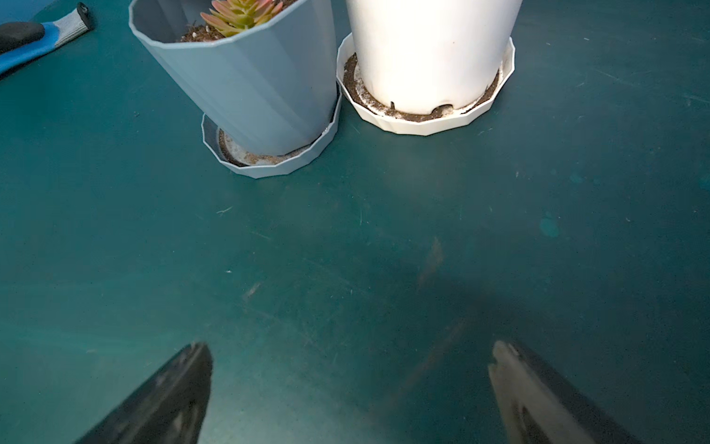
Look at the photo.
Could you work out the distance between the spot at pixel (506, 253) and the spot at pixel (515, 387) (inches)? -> ~6.5 inches
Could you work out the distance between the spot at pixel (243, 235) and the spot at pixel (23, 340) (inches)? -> ~7.4 inches
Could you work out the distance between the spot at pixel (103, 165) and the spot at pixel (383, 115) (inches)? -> ~11.9 inches
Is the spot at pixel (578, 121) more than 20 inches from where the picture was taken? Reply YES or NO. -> NO
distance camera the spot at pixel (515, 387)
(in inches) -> ~3.5 inches
